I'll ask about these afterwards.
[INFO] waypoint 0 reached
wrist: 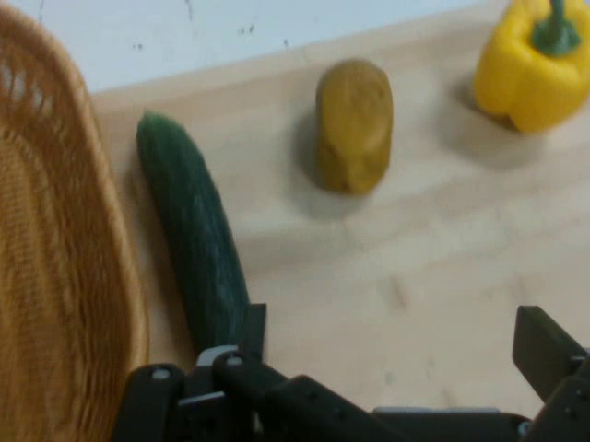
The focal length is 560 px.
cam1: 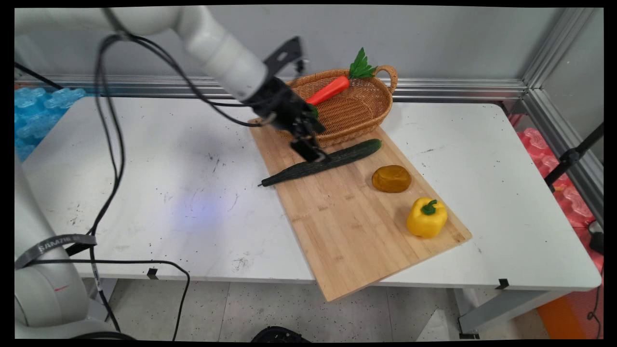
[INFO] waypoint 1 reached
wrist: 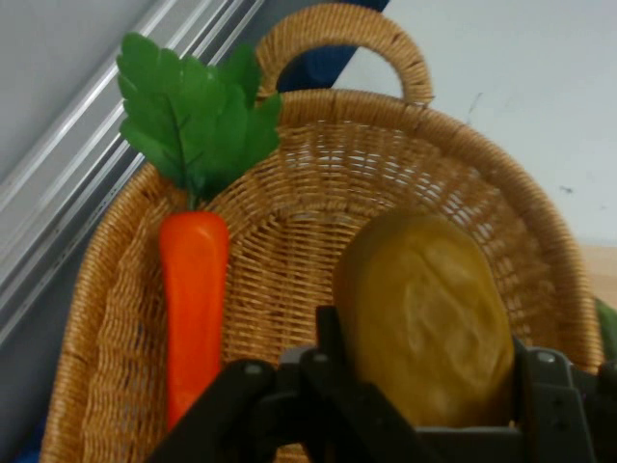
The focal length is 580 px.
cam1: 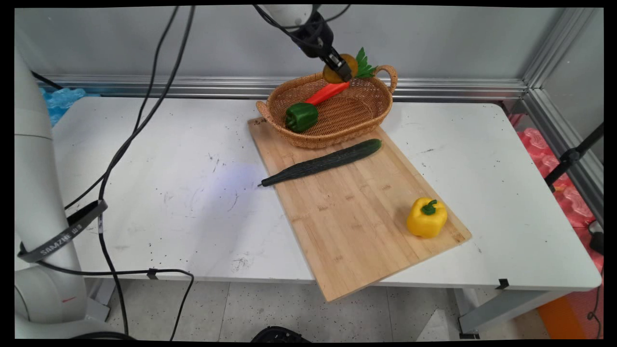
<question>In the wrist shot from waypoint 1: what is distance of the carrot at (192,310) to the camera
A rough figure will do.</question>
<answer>32 cm, roughly.</answer>
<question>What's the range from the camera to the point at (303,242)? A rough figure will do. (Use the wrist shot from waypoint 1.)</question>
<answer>About 39 cm.</answer>
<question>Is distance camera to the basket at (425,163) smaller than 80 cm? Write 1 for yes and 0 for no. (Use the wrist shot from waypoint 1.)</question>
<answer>1</answer>
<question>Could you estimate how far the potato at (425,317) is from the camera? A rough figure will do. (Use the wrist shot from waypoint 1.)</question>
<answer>14 cm or so.</answer>
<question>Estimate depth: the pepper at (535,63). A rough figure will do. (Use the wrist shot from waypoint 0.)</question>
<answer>I'd say 36 cm.</answer>
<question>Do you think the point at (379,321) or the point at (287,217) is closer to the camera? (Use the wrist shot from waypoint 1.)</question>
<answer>The point at (379,321), I think.</answer>
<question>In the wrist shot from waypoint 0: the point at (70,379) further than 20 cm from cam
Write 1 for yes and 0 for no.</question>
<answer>1</answer>
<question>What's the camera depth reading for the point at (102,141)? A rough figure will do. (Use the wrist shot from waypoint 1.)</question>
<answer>The point at (102,141) sits about 40 cm away.</answer>
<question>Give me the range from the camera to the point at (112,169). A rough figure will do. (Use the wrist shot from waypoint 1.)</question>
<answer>42 cm, roughly.</answer>
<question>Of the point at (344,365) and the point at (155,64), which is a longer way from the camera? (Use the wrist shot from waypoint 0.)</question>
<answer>The point at (155,64), it's more distant.</answer>
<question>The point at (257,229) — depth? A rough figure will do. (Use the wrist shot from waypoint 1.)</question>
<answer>39 cm or so.</answer>
